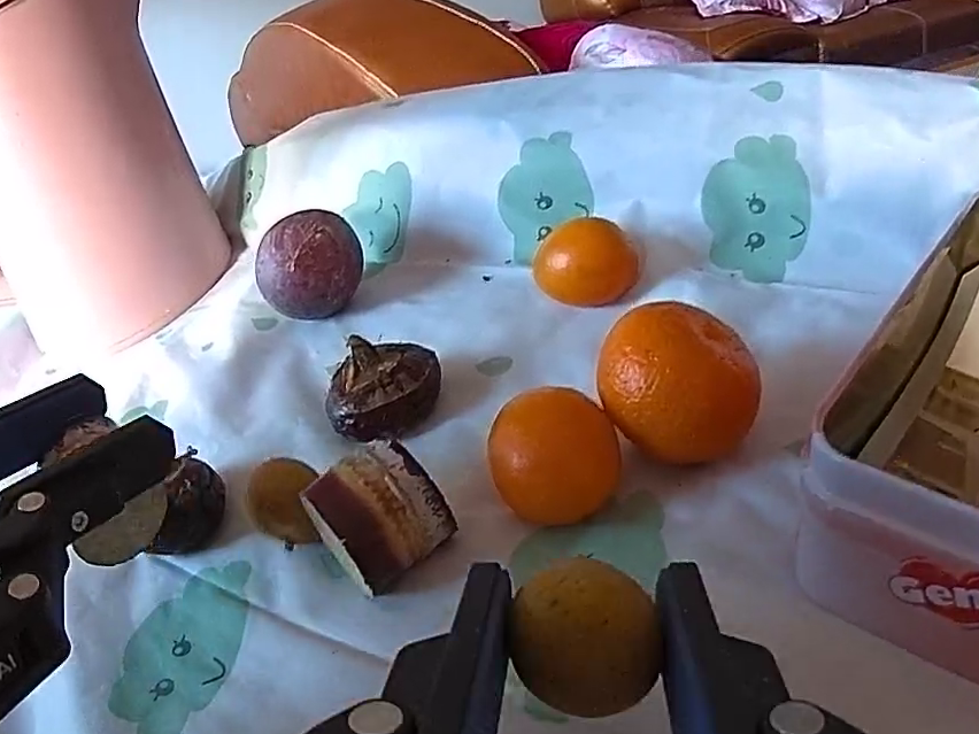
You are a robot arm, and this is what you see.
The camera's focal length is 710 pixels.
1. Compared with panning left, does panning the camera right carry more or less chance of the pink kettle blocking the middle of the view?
Less
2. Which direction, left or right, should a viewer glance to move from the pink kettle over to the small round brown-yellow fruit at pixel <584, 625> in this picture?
Right
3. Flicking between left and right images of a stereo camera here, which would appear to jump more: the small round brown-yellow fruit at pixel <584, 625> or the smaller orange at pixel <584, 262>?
The small round brown-yellow fruit
